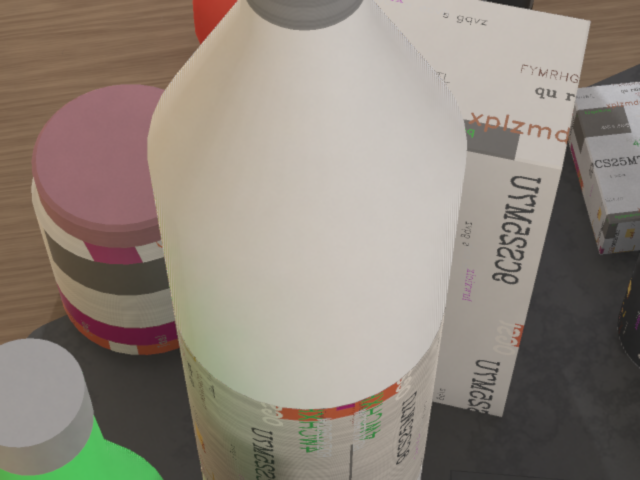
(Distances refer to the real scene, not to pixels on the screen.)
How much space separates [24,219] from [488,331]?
23.5 centimetres

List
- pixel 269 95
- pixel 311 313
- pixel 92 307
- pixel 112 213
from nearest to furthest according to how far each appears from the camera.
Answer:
1. pixel 269 95
2. pixel 311 313
3. pixel 112 213
4. pixel 92 307

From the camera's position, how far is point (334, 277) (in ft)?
1.22

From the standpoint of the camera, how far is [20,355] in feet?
1.18

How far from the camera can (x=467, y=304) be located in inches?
21.09

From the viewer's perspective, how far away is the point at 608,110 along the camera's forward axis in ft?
2.16

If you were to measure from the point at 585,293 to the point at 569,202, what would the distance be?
0.161ft

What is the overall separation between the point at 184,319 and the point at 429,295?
0.07 m

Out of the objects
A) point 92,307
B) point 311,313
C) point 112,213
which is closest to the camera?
point 311,313

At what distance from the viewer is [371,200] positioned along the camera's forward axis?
0.36 metres

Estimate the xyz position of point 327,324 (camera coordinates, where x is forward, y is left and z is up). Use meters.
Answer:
(0.392, -0.002, -0.023)

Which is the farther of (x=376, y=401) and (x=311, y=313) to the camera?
(x=376, y=401)

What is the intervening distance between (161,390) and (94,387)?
0.03m

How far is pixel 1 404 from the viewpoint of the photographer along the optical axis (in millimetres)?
352

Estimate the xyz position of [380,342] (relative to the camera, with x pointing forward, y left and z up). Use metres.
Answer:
(0.411, -0.017, -0.029)

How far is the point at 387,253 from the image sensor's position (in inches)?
14.67

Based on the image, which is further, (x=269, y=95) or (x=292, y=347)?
(x=292, y=347)

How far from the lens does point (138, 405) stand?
608 millimetres

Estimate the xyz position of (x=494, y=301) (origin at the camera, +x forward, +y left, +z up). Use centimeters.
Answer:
(52.9, -6.4, -2.3)

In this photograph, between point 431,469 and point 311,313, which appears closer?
point 311,313

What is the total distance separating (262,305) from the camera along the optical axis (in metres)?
0.39

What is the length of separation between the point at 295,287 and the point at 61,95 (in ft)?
1.17

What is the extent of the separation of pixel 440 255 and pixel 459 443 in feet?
0.71
